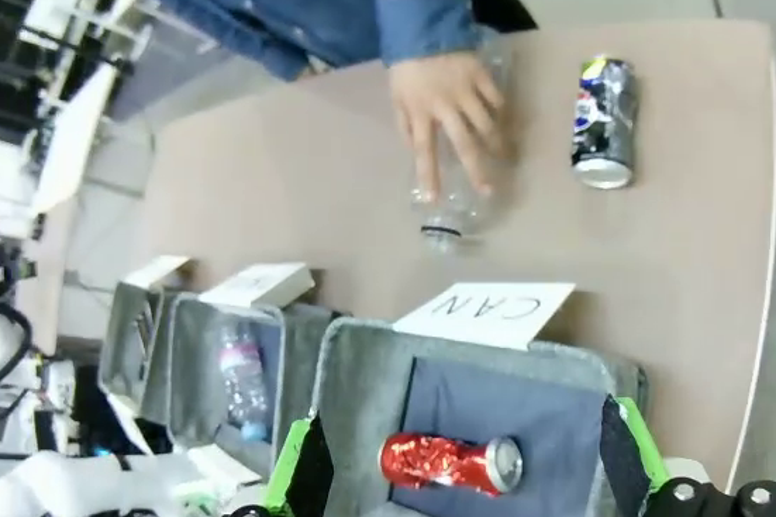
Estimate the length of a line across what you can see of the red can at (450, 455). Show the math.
Real size ≈ 4.5 cm
Edge pixels: (449, 487), (452, 438)
Apparent size = √((452 - 449)² + (487 - 438)²) = 49 px
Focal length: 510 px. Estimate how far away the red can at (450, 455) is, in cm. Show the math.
Distance = focal length × real size / apparent size = 510 × 4.5 / 49 = 46.8 cm
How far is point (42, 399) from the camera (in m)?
1.563
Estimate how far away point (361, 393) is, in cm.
52.0
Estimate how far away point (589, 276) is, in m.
0.447
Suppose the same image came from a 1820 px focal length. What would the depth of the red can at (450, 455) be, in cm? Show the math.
Distance = focal length × real size / apparent size = 1820 × 4.5 / 49 = 167.1 cm
